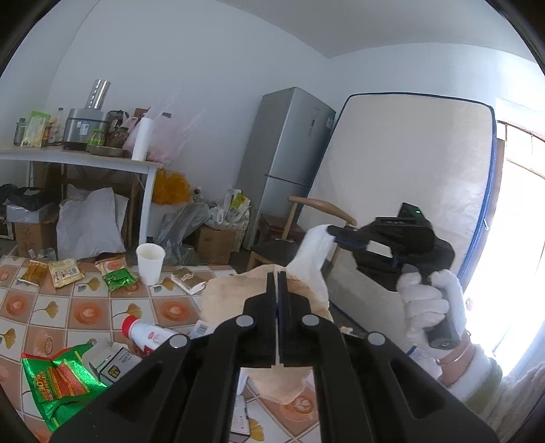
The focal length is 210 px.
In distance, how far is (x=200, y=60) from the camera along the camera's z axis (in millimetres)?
1517

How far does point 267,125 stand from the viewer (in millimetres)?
1825

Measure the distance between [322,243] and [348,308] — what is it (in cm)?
130.2

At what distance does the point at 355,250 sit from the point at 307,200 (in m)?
0.99

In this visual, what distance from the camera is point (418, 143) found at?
1.10m

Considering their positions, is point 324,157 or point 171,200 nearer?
point 171,200

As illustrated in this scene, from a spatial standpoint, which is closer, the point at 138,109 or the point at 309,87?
the point at 138,109

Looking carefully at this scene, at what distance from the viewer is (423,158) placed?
1072 millimetres

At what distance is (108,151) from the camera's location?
1.909 feet

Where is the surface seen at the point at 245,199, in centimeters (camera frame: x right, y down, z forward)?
(-24.0, -26.0, 186.1)

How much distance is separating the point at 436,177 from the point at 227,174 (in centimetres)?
192.5

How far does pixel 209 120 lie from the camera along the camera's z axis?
72.73 inches

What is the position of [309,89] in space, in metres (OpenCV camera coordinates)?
(0.479, -1.772, 2.206)

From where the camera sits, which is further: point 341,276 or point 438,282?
point 341,276

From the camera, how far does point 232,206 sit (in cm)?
196.6

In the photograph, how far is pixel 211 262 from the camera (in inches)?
61.79

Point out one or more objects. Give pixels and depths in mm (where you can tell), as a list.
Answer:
- cluttered shelf table [78, 159]
- red cap [128, 324]: 230 mm
- wooden chair [278, 249]: 1123 mm
- tiled table [84, 311]
- brown paper bag [235, 295]: 138 mm
- green snack wrapper [61, 375]

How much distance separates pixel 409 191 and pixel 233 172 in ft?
5.61
